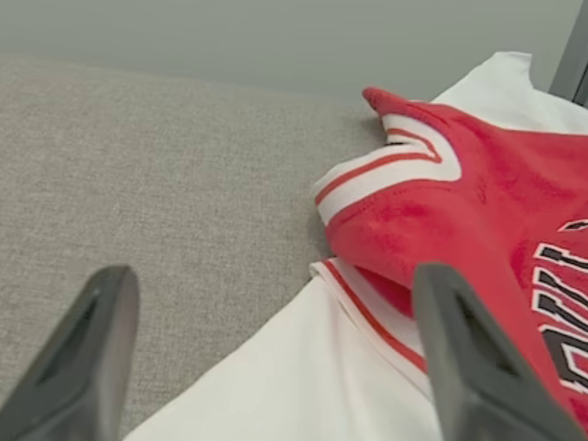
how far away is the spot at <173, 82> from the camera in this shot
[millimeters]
433

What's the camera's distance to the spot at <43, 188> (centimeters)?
29.9

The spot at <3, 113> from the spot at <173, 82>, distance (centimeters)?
10.9

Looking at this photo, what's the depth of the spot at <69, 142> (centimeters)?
33.7

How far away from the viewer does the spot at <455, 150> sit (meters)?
0.313

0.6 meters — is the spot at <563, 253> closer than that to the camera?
Yes

